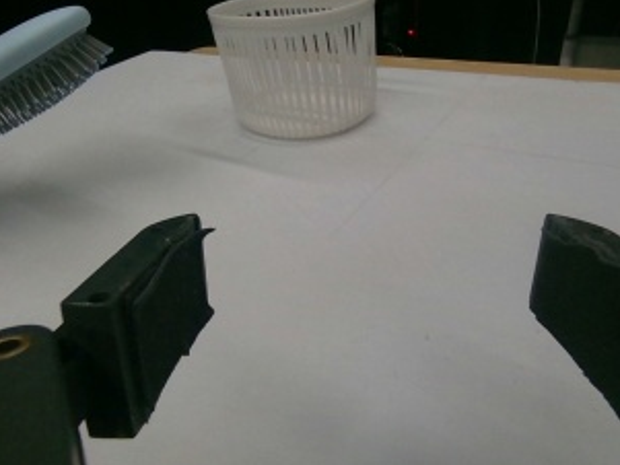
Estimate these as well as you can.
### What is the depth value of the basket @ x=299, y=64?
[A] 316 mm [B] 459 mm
[A]

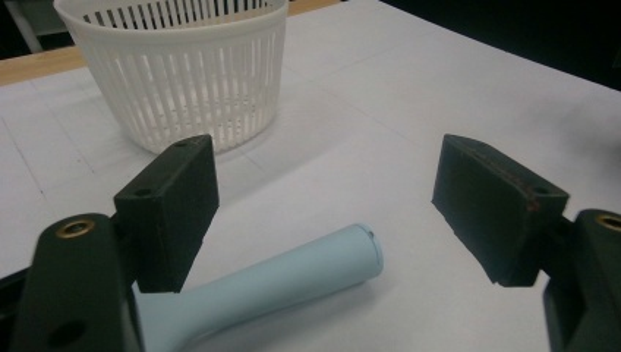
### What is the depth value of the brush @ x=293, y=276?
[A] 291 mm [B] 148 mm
[B]

